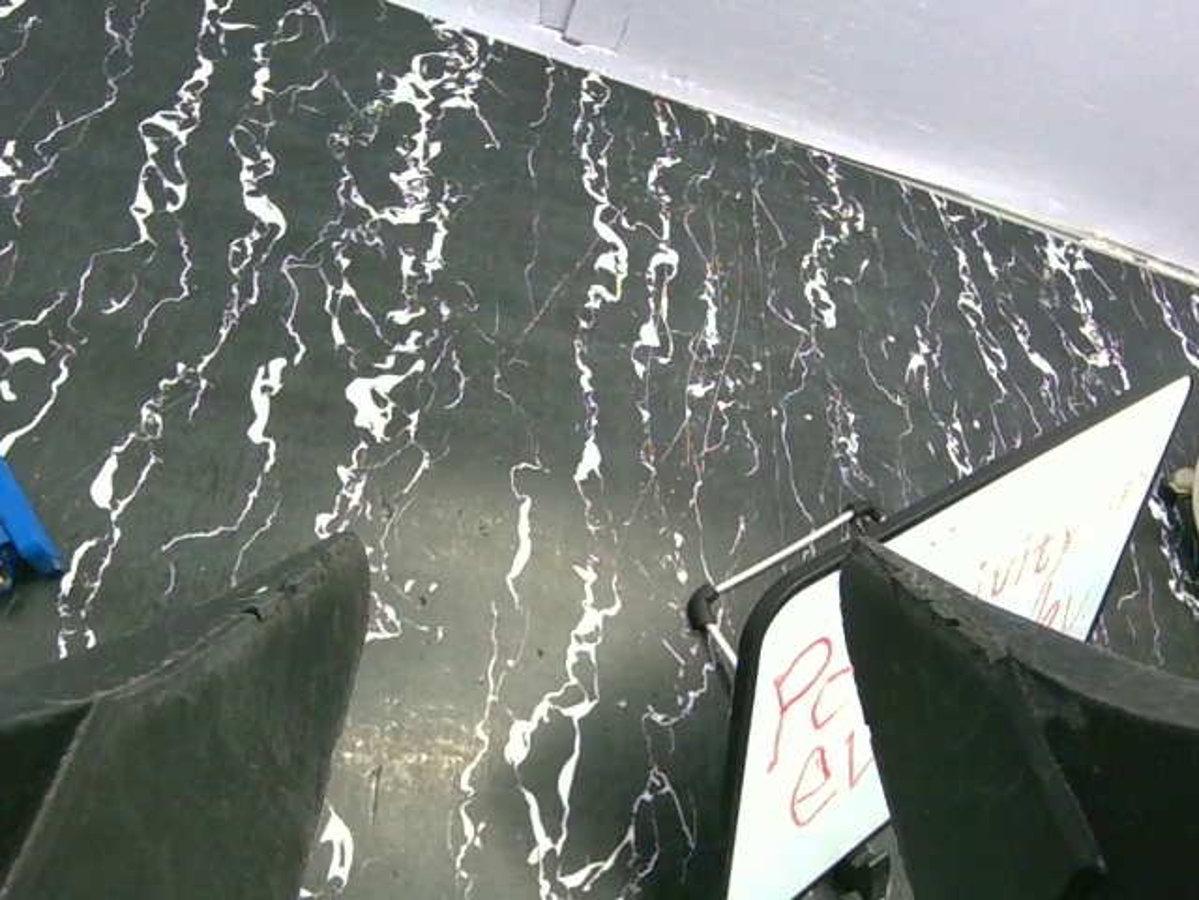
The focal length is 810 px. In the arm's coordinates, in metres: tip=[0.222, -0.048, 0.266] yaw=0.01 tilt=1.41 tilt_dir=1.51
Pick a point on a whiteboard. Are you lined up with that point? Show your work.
Whiteboard: pixel (1023, 533)
Spot straight below the gripper: (399, 769)
Gap right in the picture ≈ 0.224 m
Gap up in the picture ≈ 0.082 m
Picture right, in the arm's axes = (cos(yaw), sin(yaw)) = (cos(0.01), sin(0.01)) = (1.000, 0.010)
Picture up, in the arm's axes = (-sin(yaw), cos(yaw)) = (-0.010, 1.000)
Move = gap right × picture right + gap up × picture up = 0.224 × (1.000, 0.010) + 0.082 × (-0.010, 1.000) = (0.223, 0.084) m
Goal = tip + move = (0.222, -0.048) + (0.223, 0.084) = (0.445, 0.036) m
Length of the move = √(0.223² + 0.084²) = 0.238 m
Lined up (within 0.02 m)? 0.238 ≥ 0.02, so no
